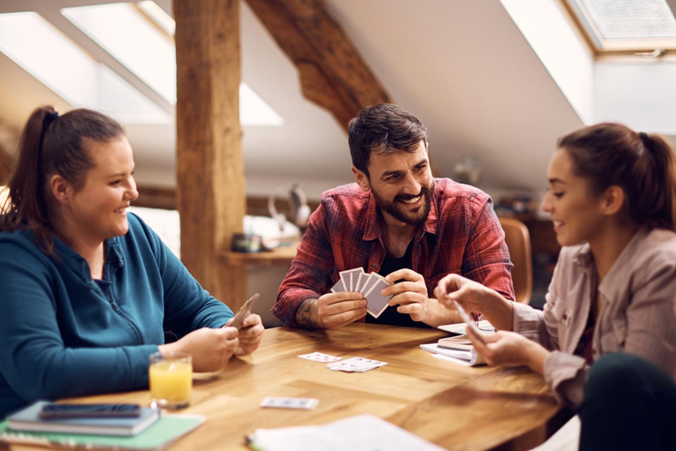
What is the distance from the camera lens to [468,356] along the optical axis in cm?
196

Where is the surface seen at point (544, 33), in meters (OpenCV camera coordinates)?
(1.26, -1.17, 4.85)

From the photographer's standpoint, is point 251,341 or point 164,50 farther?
point 164,50

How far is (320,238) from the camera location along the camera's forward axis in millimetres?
2538

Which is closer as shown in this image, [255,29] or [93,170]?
[93,170]

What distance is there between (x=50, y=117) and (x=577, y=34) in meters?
4.08

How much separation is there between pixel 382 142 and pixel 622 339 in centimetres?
103

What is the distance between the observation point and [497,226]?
2488mm

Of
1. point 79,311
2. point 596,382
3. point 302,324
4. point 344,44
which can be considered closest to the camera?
point 596,382

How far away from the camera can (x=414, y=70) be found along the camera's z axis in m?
5.43

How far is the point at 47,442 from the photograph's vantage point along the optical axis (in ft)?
4.42

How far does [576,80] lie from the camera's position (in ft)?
16.9

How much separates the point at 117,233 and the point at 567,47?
3918 millimetres

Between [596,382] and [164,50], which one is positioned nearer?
[596,382]

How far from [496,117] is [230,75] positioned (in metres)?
1.97

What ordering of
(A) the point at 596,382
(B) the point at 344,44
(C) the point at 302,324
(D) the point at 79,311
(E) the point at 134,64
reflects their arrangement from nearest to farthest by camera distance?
(A) the point at 596,382
(D) the point at 79,311
(C) the point at 302,324
(B) the point at 344,44
(E) the point at 134,64

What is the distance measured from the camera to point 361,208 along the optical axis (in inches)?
101

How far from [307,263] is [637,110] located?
3.46 meters

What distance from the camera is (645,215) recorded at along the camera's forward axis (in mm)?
1669

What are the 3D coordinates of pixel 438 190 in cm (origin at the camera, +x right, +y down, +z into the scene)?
(32, -11, 254)

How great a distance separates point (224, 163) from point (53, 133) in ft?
8.96

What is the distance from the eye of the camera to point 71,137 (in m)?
1.78

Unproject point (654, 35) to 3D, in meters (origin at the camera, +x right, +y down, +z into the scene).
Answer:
(1.91, -1.15, 4.83)
